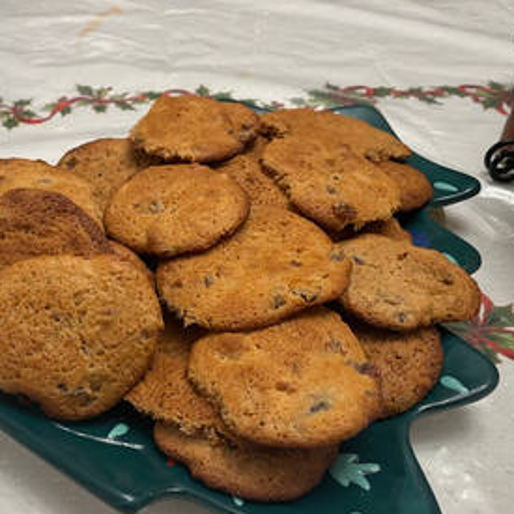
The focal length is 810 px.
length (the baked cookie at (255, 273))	8.8 centimetres
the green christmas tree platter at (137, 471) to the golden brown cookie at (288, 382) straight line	7.6 centimetres
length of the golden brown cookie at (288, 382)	8.3 centimetres
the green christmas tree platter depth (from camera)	35.1 centimetres
